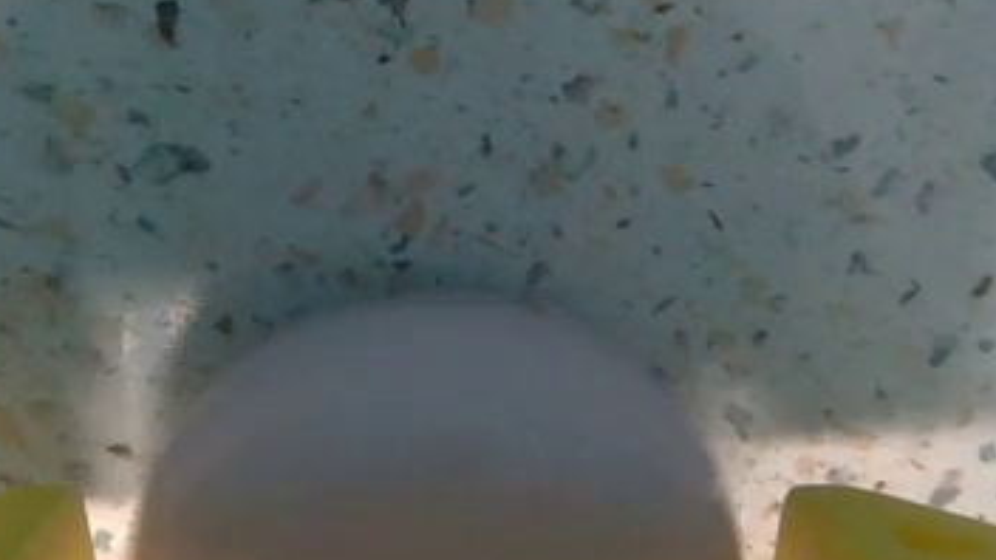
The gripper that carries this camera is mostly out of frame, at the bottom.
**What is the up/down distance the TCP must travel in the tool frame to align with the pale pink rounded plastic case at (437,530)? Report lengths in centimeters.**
up by 0.8 cm

